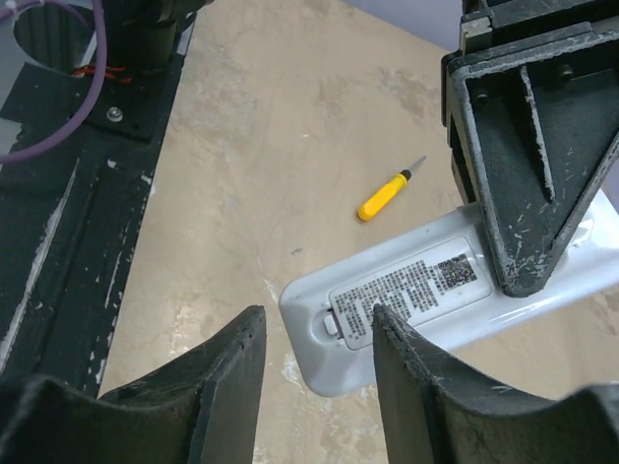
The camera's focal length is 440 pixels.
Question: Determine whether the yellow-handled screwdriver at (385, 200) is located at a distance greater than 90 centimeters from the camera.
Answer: no

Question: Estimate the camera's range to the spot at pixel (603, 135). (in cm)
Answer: 15.1

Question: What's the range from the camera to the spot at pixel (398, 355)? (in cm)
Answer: 9.6

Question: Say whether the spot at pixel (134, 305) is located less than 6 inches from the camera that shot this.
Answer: no

